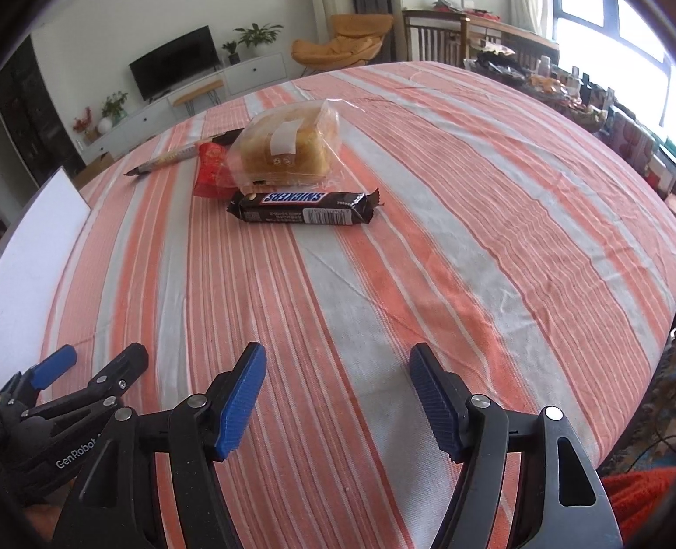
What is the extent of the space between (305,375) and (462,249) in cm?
11.7

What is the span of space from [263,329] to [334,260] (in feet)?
0.19

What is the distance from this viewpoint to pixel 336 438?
0.10m

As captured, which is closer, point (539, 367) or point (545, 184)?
point (539, 367)

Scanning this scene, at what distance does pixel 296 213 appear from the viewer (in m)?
0.18

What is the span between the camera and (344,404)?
4.43 inches

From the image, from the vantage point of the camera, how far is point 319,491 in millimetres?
89

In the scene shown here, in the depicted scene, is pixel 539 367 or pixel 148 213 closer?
pixel 539 367

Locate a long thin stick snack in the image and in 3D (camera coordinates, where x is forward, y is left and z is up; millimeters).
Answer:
[173,159], at (292, 223, 158)

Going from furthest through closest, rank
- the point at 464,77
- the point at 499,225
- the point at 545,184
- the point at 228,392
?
the point at 464,77
the point at 545,184
the point at 499,225
the point at 228,392

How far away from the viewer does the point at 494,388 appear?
0.10 meters

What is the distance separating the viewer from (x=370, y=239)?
168 mm

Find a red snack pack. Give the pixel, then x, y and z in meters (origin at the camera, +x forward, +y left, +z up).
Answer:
(210, 169), at (0.210, 0.114, 0.094)

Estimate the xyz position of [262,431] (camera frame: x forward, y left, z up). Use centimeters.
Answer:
(10.8, 3.5, -7.4)

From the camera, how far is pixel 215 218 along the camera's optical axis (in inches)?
8.14

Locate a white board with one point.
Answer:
[37,242]

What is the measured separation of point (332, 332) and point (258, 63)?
2.79m

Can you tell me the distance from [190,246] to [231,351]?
0.10m

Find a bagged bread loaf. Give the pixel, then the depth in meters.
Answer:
[286,150], 0.177 meters

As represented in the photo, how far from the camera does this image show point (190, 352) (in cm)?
13.7

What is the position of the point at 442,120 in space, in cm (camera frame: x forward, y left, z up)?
(26.4, -12.4, 18.2)
